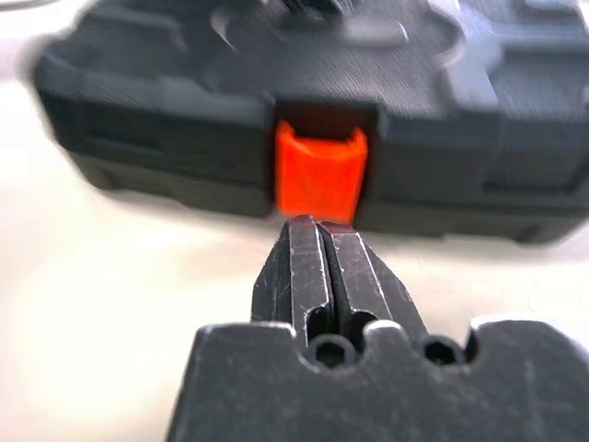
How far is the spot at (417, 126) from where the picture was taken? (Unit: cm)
Roughly 10.8 cm
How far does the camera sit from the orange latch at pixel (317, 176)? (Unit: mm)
Roughly 119 mm
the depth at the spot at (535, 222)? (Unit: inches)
Roughly 5.2 in
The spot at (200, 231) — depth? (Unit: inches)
Roughly 6.2 in
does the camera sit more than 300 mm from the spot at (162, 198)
No
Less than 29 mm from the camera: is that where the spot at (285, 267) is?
No
